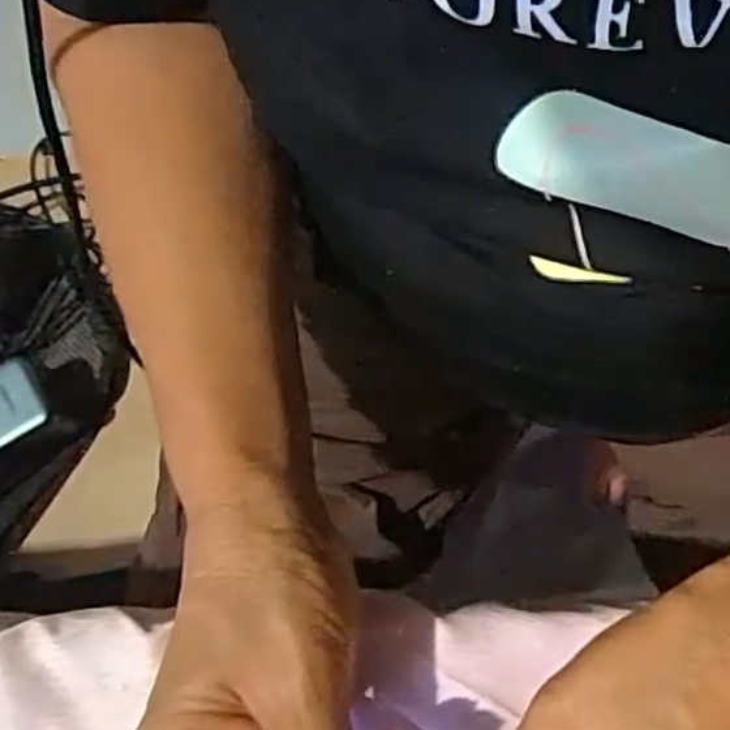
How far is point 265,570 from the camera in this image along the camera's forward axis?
0.28 metres

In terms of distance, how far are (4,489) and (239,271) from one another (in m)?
0.36

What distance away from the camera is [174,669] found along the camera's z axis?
0.893ft

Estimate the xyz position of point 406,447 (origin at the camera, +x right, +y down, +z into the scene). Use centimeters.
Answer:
(2.7, 4.4, 45.9)

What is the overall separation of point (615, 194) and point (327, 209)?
0.14 meters

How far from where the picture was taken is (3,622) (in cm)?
34.7

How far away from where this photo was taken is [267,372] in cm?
31.6

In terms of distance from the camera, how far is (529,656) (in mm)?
309

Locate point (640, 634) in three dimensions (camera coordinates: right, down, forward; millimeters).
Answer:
(75, 71, 215)

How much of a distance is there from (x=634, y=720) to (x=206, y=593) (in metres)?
0.14

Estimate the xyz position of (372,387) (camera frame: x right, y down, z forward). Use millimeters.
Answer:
(8, 11, 445)

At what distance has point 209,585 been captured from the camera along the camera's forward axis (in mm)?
278

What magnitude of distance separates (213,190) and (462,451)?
207 mm

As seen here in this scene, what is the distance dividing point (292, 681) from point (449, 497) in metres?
0.25

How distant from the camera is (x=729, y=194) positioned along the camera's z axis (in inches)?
8.74

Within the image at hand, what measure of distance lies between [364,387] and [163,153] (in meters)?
0.16

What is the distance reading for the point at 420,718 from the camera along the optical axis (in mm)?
311

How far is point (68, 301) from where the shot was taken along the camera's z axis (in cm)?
61.6
